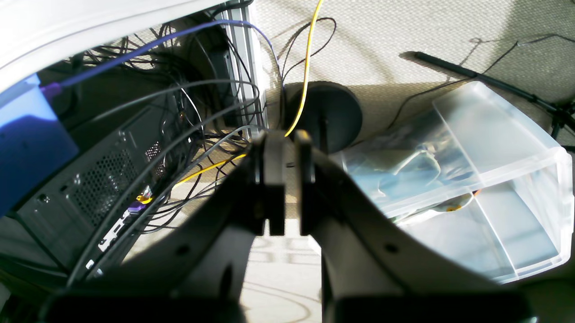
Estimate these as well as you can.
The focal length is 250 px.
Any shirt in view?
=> nope
Compute the depth of the perforated case @ (94, 188) in camera coordinates.
=> about 354 millimeters
How far does the point at (322, 39) lie from the point of view of this shot?
=> about 504 millimeters
How far away does the point at (332, 93) sit from the point where this was shot?
=> about 547 millimeters
